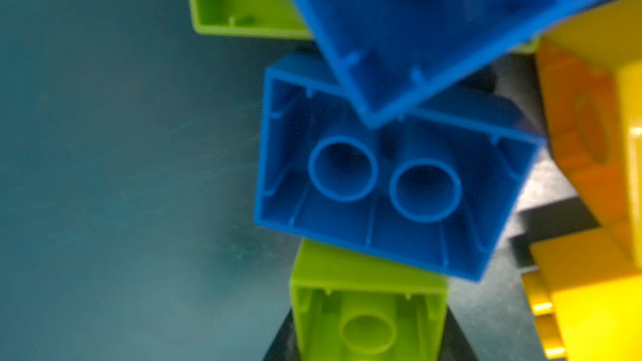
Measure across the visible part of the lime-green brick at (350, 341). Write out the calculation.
Real size ≈ 3.1 cm
Opposite edges: (298, 341), (440, 341)
Size in the image = 440 - 298 = 142 px
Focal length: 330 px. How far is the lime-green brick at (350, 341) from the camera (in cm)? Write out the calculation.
Depth = focal length * real size / size in the image = 330 * 3.1 / 142 = 7.2 cm
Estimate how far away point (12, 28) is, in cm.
8.8
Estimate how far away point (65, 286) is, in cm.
12.5
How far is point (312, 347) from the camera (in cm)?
7.5
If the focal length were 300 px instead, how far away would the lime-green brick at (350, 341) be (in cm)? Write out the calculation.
Depth = focal length * real size / size in the image = 300 * 3.1 / 142 = 6.5 cm
